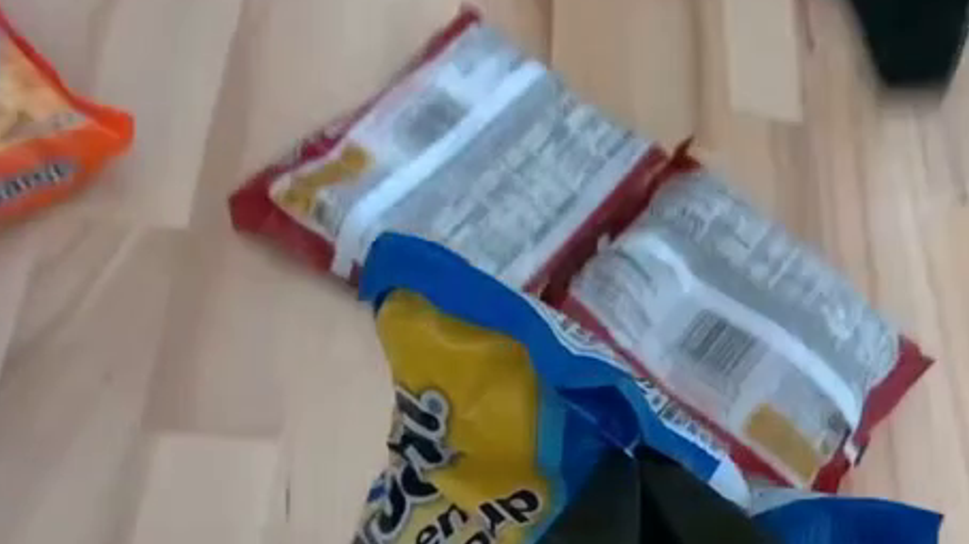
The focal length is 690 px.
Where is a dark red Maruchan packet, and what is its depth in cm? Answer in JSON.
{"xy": [711, 295], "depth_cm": 28.2}
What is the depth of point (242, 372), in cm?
25.1
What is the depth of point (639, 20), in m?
0.358
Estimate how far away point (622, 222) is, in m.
0.289
